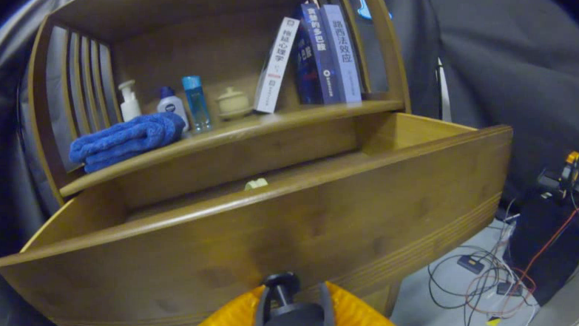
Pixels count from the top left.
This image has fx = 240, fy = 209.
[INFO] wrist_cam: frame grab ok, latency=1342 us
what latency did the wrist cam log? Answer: 1342 us
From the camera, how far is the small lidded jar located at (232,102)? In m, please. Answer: 0.502
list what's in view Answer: books, bottles, lidded pot, towel, wooden shelf, open drawer, cables, gripper
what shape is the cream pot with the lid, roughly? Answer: round, with a knob on top
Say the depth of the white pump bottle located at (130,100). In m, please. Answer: 0.458
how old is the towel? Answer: can't tell from a photo
